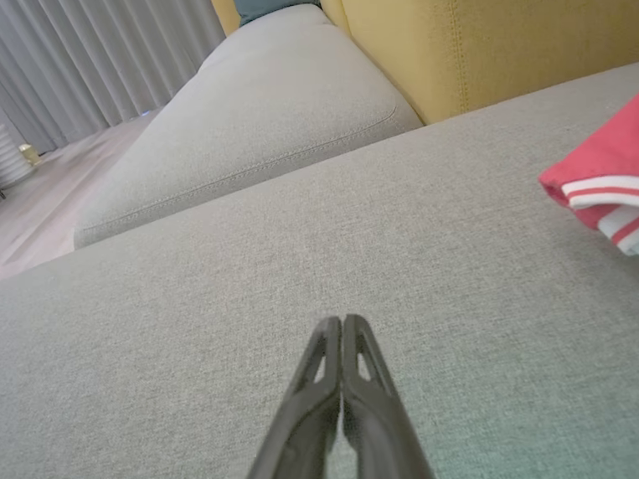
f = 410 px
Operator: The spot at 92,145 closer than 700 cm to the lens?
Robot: yes
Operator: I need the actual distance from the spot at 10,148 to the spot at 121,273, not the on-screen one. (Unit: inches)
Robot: 135.6
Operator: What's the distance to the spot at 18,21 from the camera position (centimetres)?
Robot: 327.4
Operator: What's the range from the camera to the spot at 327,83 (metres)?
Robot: 0.705
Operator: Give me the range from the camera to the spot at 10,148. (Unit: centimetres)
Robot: 304.3
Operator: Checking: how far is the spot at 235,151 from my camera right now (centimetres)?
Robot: 61.3
